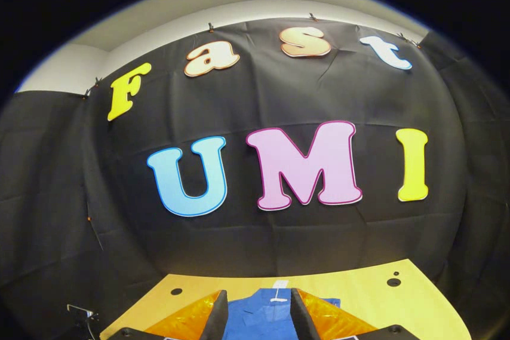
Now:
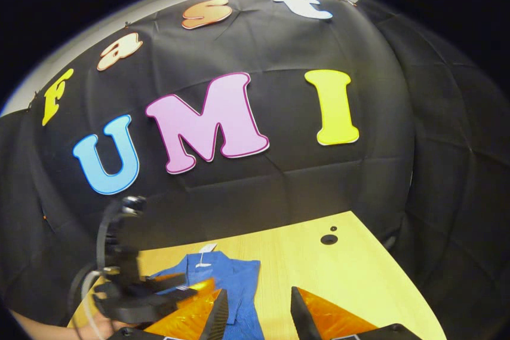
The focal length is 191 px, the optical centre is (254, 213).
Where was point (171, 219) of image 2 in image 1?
[247, 252]
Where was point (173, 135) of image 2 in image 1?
[273, 172]
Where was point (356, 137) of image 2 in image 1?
[425, 195]
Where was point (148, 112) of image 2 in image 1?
[249, 141]
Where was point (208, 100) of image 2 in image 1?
[315, 144]
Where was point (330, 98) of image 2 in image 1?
[412, 157]
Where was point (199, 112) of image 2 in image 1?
[305, 154]
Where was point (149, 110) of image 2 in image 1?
[251, 139]
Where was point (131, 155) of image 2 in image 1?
[219, 180]
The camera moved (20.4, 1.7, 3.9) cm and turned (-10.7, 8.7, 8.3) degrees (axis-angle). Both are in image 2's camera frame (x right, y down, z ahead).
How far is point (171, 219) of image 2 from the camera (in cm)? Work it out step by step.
In image 1: (247, 252)
Lens distortion: too large to triangulate
Estimated depth ≈ 71.3 cm
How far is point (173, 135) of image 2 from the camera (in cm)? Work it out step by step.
In image 1: (273, 172)
Lens distortion: too large to triangulate
Estimated depth ≈ 53.6 cm
